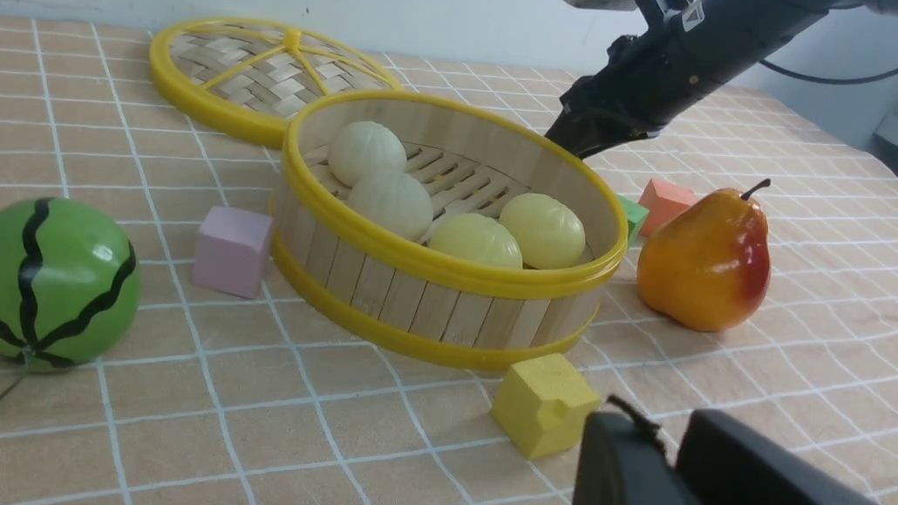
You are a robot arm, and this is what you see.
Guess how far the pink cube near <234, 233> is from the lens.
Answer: approximately 42.4 centimetres
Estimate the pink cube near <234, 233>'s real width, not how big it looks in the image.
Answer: approximately 3.8 centimetres
